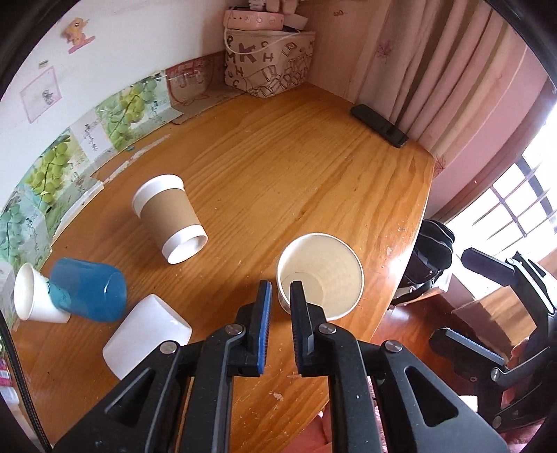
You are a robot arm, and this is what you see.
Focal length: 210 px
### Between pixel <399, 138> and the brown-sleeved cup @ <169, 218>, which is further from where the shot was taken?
pixel <399, 138>

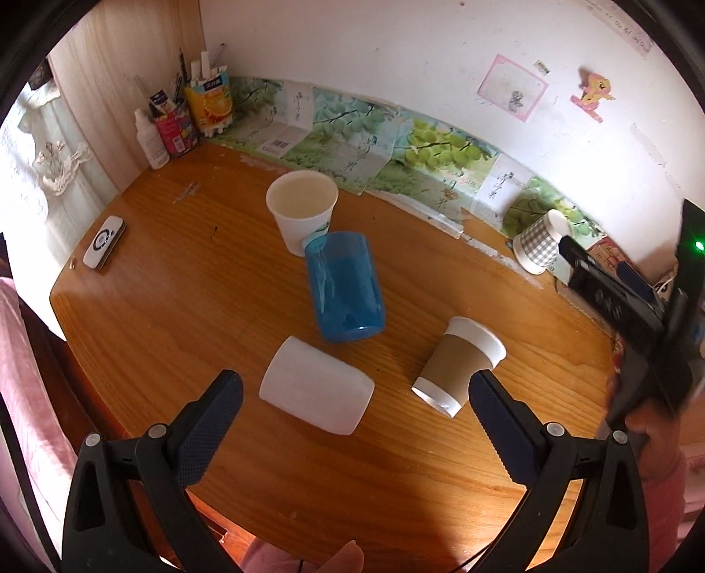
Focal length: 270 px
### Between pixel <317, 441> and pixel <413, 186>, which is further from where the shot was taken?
pixel <413, 186>

